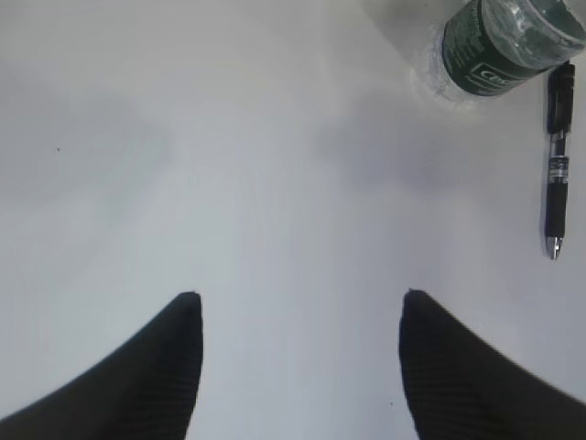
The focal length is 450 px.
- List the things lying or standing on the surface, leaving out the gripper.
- A pen and a clear container with a green label
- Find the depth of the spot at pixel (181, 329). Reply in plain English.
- The z-distance from the camera to the spot at pixel (181, 329) is 10.0 centimetres.
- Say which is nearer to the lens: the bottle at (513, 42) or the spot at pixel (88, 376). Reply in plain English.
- Looking at the bottle at (513, 42) and the spot at pixel (88, 376), the camera sits closer to the spot at pixel (88, 376).
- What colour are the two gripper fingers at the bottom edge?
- Black
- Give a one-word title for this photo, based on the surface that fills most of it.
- Tabletop
